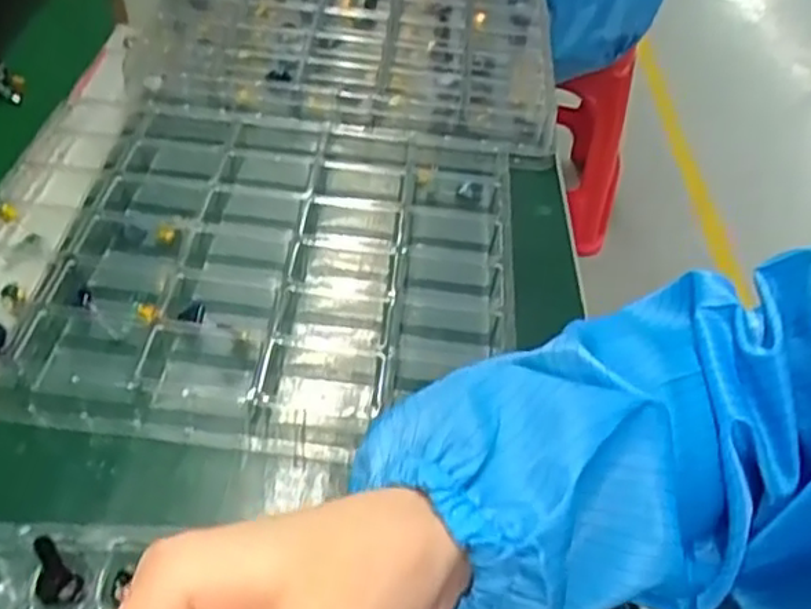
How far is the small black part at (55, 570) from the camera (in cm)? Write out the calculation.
Endpoints: (48, 535), (48, 605)
Real span ≈ 2.6 cm
Span in the image = 605 - 535 = 70 px
Focal length ≈ 790 px
Depth = focal length * real span / span in the image = 790 * 2.6 / 70 = 29.3 cm
